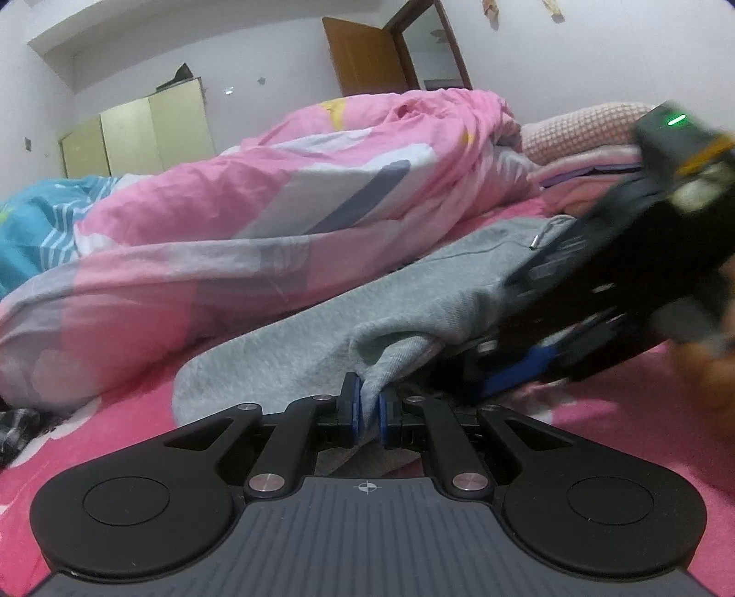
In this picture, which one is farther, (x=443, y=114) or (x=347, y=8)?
(x=347, y=8)

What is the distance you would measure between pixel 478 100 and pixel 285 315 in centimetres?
89.0

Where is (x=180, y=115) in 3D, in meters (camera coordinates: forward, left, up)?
(1.790, 1.253, 1.248)

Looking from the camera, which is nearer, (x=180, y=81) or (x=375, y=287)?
(x=375, y=287)

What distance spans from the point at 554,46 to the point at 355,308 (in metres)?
1.957

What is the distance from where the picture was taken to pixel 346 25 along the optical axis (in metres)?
2.121

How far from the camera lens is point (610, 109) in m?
0.414

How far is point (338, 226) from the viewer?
462mm

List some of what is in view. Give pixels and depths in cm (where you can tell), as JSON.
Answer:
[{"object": "door", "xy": [368, 55], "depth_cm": 230.7}, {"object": "blue quilt", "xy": [32, 230]}, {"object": "pink bed sheet", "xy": [115, 441], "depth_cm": 26.2}, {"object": "grey sweatshirt-like garment", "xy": [321, 321], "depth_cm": 34.1}, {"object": "crumpled pink patterned duvet", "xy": [275, 193], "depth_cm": 41.0}]

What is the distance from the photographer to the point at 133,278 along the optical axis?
34.7cm

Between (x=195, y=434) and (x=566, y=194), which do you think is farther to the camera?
(x=566, y=194)

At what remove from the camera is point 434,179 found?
562mm

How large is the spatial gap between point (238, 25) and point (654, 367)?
3182 millimetres

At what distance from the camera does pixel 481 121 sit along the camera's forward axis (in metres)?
0.778

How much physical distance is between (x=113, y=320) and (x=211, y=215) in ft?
0.604

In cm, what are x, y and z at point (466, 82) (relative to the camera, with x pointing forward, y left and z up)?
(203.2, -70.2, 157.9)

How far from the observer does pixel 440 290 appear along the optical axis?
354 millimetres

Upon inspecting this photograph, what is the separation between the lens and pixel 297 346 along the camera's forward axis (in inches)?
12.35
